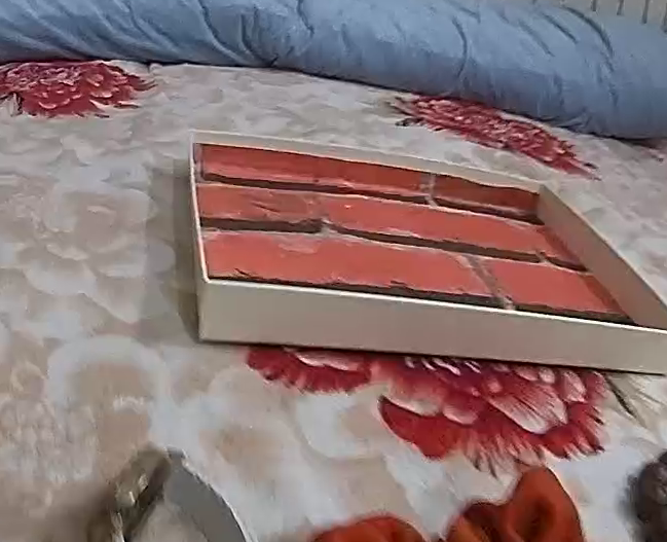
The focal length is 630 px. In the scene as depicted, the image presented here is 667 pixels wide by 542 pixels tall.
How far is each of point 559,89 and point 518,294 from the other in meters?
0.650

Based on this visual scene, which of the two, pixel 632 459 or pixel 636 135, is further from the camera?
pixel 636 135

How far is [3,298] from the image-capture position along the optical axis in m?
0.309

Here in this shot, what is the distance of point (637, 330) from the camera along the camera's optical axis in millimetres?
369

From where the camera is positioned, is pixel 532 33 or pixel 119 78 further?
pixel 532 33

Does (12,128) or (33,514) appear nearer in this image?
(33,514)

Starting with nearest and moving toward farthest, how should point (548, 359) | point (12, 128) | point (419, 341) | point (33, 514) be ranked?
point (33, 514), point (419, 341), point (548, 359), point (12, 128)

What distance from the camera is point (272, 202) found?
477 millimetres

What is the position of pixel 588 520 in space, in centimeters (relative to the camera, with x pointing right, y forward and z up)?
(12.4, 26.5, -10.8)

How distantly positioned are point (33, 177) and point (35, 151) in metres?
0.062

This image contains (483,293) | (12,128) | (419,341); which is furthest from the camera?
(12,128)

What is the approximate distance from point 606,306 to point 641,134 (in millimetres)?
709

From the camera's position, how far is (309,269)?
0.399 meters

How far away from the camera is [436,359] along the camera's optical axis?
1.162ft

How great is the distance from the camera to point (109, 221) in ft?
1.338

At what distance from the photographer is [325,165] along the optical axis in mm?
531

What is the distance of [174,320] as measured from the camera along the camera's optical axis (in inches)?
12.84

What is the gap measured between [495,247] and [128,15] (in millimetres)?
606

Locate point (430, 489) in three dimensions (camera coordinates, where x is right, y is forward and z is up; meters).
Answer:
(0.044, 0.261, -0.091)

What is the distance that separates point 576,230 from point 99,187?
39.6 cm

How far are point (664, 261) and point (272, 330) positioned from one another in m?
0.423

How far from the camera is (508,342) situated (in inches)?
13.89

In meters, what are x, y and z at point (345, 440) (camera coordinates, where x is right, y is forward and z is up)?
(0.007, 0.276, -0.075)
